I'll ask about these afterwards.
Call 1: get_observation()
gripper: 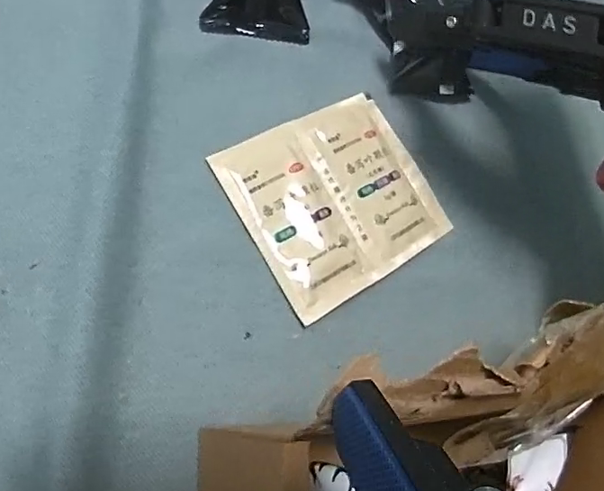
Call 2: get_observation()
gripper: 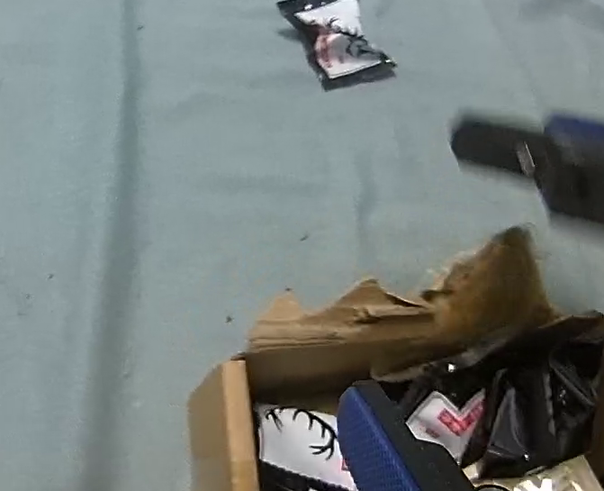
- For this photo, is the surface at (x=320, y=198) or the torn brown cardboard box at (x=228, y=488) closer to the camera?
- the torn brown cardboard box at (x=228, y=488)
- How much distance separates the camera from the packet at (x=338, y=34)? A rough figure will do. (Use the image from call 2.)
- roughly 328 millimeters
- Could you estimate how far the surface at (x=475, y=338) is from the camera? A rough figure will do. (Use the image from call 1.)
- roughly 248 millimeters
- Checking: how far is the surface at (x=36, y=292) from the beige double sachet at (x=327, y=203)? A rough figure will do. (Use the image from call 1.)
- roughly 123 millimeters
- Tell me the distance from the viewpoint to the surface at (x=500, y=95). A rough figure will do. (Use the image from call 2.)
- roughly 381 millimeters
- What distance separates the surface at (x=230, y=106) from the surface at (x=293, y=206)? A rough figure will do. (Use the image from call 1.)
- roughly 51 millimeters
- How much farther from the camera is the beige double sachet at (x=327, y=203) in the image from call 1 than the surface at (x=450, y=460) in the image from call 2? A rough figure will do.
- 143 millimeters
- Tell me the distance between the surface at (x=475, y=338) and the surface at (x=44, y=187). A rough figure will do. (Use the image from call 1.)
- roughly 197 millimeters
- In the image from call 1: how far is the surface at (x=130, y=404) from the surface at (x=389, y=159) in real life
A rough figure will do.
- roughly 157 millimeters
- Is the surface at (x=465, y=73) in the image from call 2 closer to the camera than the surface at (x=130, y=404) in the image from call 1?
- nope
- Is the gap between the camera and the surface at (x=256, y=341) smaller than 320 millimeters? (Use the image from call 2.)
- yep
